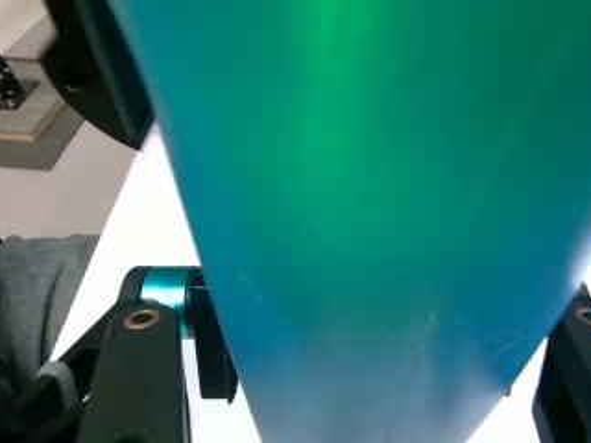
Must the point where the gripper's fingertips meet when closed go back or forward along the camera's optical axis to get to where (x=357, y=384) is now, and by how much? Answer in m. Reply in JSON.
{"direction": "back", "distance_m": 0.043}

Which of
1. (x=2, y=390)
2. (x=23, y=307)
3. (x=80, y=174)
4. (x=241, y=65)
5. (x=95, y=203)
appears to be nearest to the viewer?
(x=241, y=65)

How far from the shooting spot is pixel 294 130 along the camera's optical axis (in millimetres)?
40

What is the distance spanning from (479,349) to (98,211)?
1162mm

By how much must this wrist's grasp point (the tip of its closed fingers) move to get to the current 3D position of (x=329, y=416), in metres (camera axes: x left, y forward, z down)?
(0.003, -0.035, 0.031)

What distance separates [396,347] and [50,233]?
117.2 centimetres

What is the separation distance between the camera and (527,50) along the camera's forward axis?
0.034m

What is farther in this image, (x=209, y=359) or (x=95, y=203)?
(x=95, y=203)

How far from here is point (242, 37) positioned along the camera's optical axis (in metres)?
0.036

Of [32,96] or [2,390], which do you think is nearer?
[2,390]

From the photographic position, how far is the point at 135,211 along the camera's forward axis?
0.249m

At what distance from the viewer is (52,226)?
105.5 centimetres

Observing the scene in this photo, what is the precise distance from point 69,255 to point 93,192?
34.68 inches

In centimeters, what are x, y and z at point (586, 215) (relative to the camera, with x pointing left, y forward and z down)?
(-3.4, 4.6, -0.1)

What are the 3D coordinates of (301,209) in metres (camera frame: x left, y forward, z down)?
(-0.001, 0.046, -0.001)

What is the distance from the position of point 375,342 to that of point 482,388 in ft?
0.102

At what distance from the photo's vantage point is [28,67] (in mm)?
1532

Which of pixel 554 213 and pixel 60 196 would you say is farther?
pixel 60 196

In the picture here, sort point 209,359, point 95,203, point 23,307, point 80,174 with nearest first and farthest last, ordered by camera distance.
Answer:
point 209,359
point 23,307
point 95,203
point 80,174

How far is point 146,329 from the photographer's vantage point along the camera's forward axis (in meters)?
0.071

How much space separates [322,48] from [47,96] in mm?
1672

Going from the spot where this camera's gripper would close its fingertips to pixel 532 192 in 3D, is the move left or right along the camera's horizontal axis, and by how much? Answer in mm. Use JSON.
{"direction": "right", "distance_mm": 16}

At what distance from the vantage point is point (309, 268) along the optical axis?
0.169 feet

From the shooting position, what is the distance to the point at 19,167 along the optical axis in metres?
1.198

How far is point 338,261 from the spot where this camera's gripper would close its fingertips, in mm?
62

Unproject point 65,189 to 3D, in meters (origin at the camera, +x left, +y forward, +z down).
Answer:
(0.651, 1.137, -0.091)

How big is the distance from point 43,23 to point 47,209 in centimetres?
117.8
